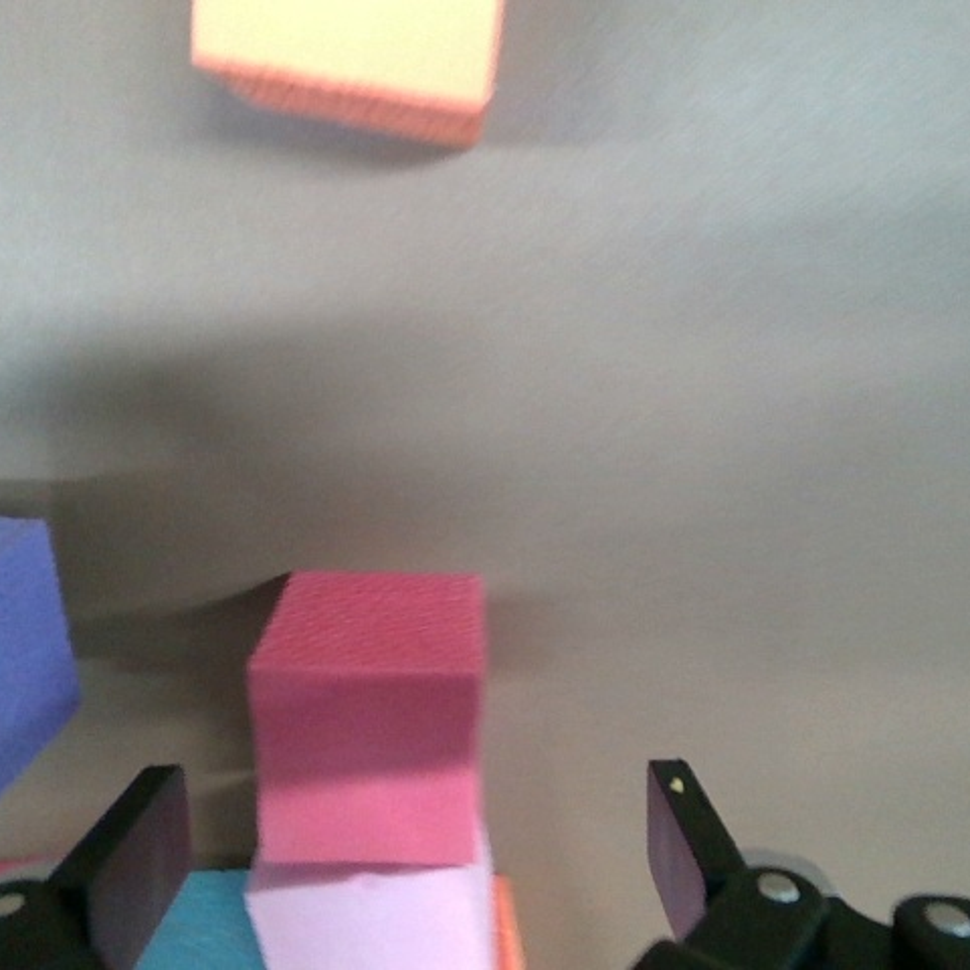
**Question:** Would lining up on the pink block at pixel (x=366, y=671) mean heading right? Return a boolean.
**Answer:** false

**Question:** Please report the distance between the lens and the orange block at pixel (x=401, y=69). Write numbers in words.
**Answer:** fifteen centimetres

**Question:** What planar nudge makes the fingers point straight at the orange block at pixel (x=401, y=69)? Write numbers in words.
**Answer:** left by zero centimetres / up by fourteen centimetres

**Question:** Tool tip moves 1 centimetre along its heading. Still short of the pink block at pixel (x=366, y=671) afterwards? Return a boolean.
**Answer:** true

